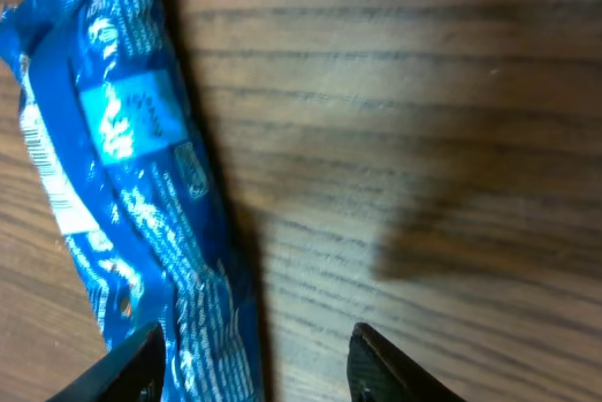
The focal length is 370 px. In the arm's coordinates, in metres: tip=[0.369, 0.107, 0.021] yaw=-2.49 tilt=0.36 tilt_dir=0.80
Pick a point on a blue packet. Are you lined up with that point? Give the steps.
Blue packet: pixel (113, 138)
Going straight down, the gripper lands at: (286, 276)
Gap right in the image ≈ -0.040 m
Gap up in the image ≈ 0.047 m
Image right, in the arm's axes = (cos(yaw), sin(yaw)) = (cos(-2.49), sin(-2.49)) = (-0.795, -0.606)
Image up, in the arm's axes = (-sin(yaw), cos(yaw)) = (0.606, -0.795)
Move = gap right × image right + gap up × image up = -0.040 × (-0.795, -0.606) + 0.047 × (0.606, -0.795) = (0.060, -0.013) m
Goal = tip + move = (0.369, 0.107) + (0.060, -0.013) = (0.429, 0.094) m
Length of the move = √(0.060² + (-0.013)²) = 0.061 m
Lined up (within 0.02 m)? 0.061 ≥ 0.02, so no
